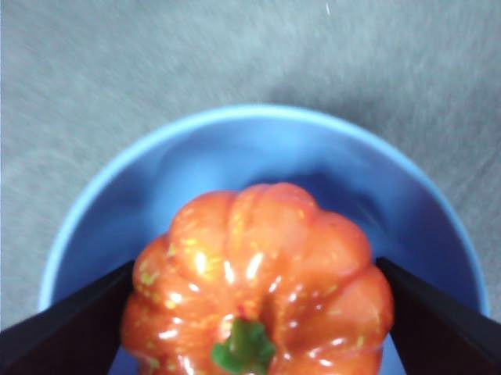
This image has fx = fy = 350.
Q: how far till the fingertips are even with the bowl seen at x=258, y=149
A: 1.0in
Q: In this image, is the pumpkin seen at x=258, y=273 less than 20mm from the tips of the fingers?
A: no
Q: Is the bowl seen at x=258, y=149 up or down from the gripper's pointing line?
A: up
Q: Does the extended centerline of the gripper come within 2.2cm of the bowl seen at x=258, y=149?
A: no
